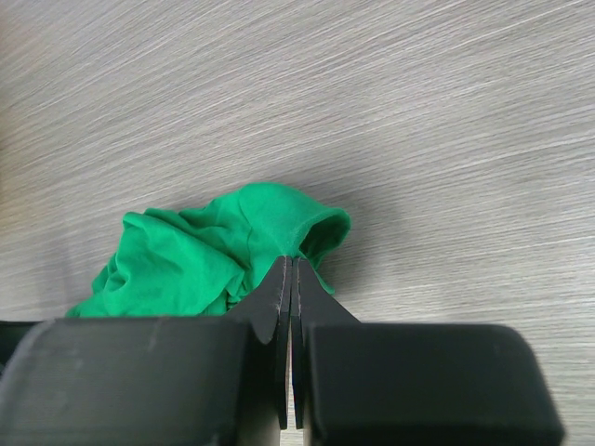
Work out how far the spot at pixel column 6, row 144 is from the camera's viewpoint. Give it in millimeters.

about 516mm

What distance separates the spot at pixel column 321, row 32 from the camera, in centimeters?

about 31.7cm

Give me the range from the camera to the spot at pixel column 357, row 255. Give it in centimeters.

about 29.8cm

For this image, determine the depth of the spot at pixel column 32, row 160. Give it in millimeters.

about 489mm

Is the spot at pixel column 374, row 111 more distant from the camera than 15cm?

yes

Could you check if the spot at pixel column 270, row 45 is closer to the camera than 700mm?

yes

